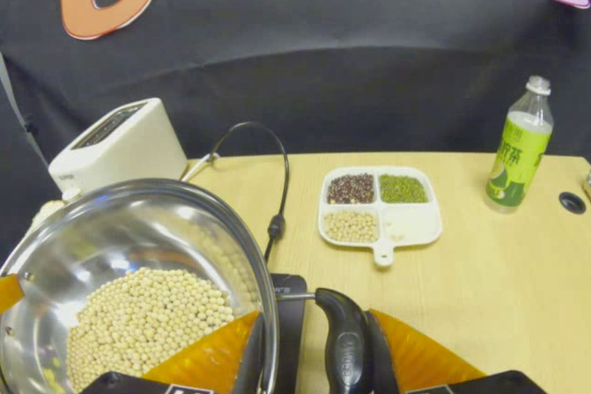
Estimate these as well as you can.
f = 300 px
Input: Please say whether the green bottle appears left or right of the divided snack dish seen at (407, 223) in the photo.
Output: right
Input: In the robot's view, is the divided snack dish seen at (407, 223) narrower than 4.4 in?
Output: nope
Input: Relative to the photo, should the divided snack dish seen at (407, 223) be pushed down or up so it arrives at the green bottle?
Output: up
